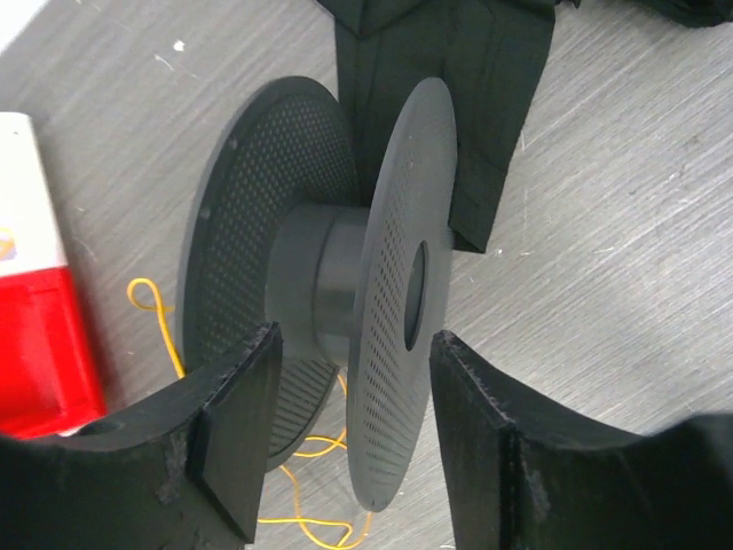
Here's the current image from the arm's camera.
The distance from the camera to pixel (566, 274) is 32.8 cm.
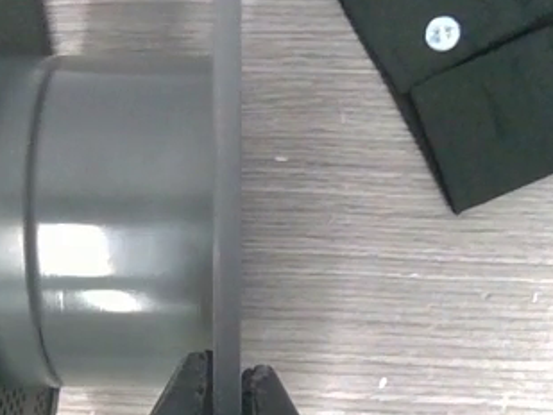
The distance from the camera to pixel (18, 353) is 15.5 cm.
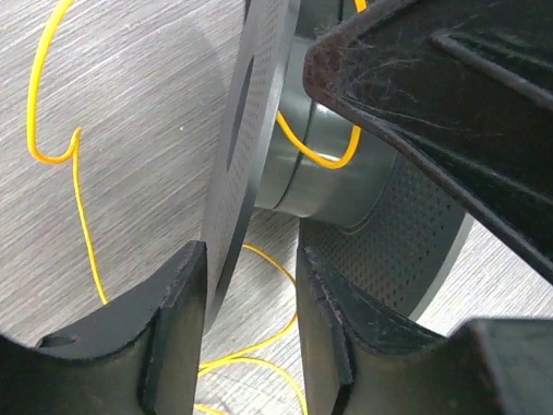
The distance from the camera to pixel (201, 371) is 28.8 cm.
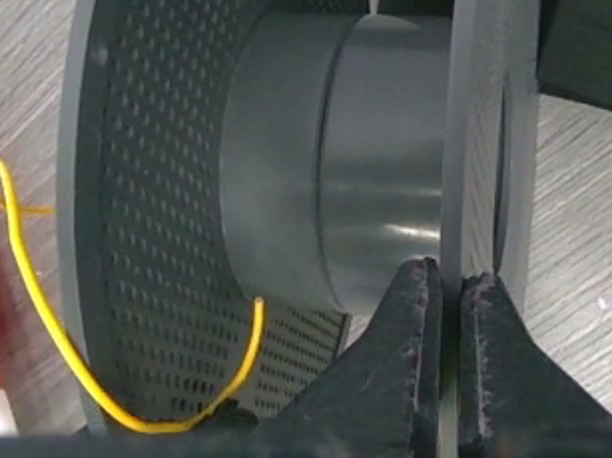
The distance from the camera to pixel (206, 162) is 18.5 cm.
